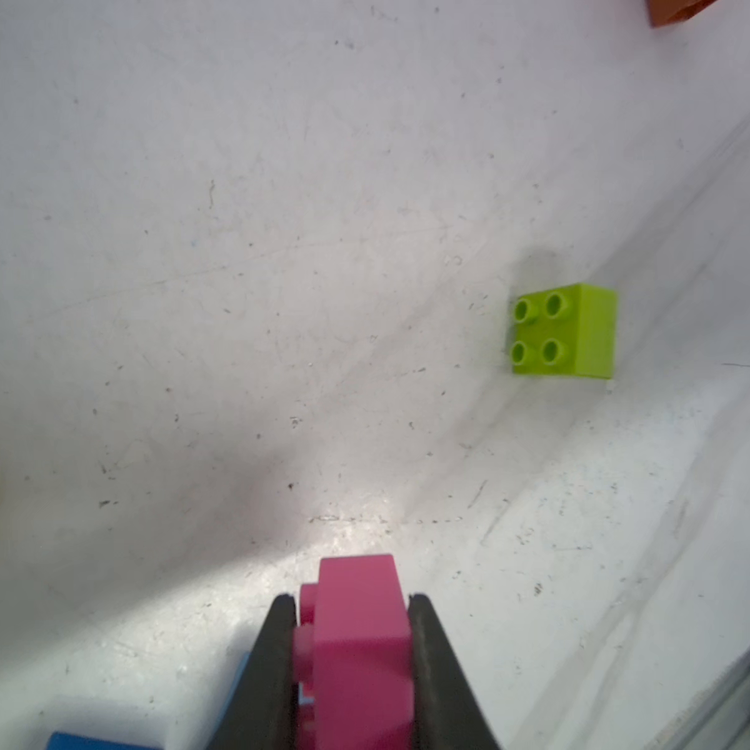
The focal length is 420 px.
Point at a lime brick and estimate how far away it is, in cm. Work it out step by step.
Location: (565, 331)
Edges: (560, 376), (565, 286)
Apparent size = √((565 - 560)² + (376 - 286)²) = 90 px
Actual size ≈ 3.1 cm
Depth = focal length × actual size / apparent size = 420 × 3.1 / 90 = 14.5 cm
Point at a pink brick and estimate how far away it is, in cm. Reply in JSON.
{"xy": [357, 650], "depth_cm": 8.0}
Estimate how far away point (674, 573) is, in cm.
22.6
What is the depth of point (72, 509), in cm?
11.4
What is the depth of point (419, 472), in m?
0.158
